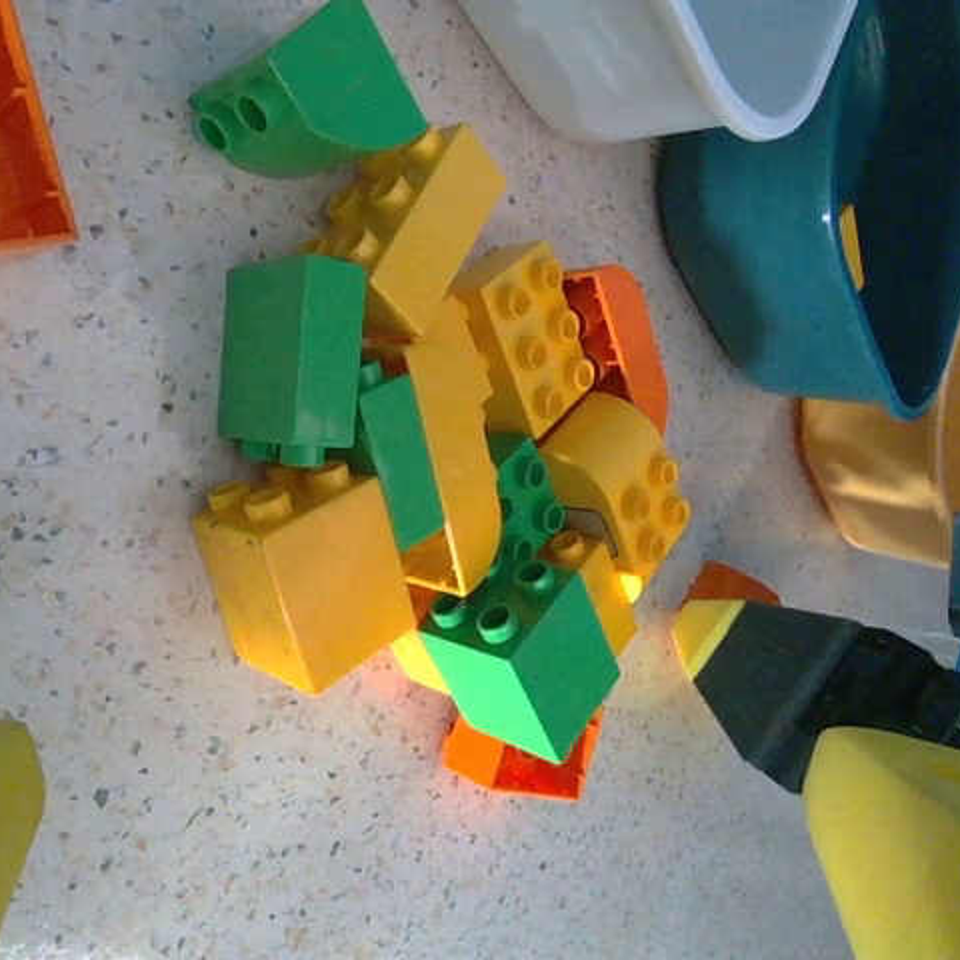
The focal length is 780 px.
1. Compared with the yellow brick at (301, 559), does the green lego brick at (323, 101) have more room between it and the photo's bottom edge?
yes
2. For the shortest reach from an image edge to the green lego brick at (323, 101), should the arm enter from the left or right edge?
left
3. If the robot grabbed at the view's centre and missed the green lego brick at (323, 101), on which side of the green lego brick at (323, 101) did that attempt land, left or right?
right
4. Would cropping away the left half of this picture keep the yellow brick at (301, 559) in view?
no
